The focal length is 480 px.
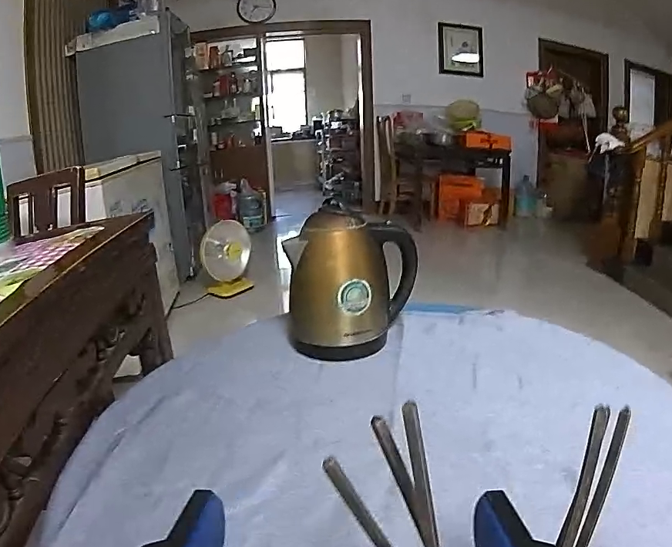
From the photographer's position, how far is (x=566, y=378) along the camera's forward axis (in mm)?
629

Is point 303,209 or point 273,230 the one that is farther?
point 303,209

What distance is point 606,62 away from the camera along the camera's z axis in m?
4.344

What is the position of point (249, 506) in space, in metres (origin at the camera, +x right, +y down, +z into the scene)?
(-0.088, 0.226, 0.421)

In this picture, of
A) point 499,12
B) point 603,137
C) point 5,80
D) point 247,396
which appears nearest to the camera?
point 247,396

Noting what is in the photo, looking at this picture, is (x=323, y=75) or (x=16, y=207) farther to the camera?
(x=323, y=75)

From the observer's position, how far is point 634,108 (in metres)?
4.533

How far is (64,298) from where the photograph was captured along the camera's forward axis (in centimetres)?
55.7

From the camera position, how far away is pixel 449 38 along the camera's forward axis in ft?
14.020

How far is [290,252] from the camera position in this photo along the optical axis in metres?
0.702

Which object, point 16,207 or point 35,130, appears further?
point 35,130

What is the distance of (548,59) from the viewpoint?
14.271 feet

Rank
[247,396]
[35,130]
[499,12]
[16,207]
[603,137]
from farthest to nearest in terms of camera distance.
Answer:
[499,12] → [603,137] → [35,130] → [16,207] → [247,396]

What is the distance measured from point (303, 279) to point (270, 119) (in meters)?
4.237

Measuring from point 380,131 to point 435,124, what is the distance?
559mm

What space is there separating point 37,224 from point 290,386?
3.675 feet

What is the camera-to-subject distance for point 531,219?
4.631m

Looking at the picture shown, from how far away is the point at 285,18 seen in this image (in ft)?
13.523

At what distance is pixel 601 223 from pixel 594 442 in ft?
11.177

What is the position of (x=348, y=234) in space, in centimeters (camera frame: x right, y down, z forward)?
(1.8, -5.7, 68.4)

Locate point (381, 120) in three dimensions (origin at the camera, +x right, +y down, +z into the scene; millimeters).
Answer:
(430, -1526, 4516)

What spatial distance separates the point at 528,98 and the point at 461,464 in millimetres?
4911

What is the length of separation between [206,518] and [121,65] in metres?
3.107
